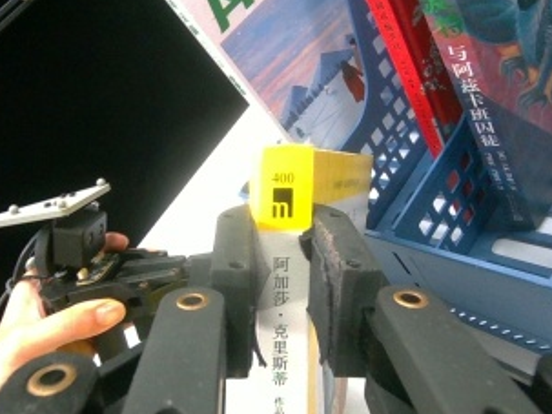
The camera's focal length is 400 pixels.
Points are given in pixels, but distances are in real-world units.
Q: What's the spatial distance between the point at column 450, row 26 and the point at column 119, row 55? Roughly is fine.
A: 130 centimeters
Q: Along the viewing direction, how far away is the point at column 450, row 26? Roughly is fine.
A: 19 centimeters
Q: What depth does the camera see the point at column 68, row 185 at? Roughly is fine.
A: 122 centimeters
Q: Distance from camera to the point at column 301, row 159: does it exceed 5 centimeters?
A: yes
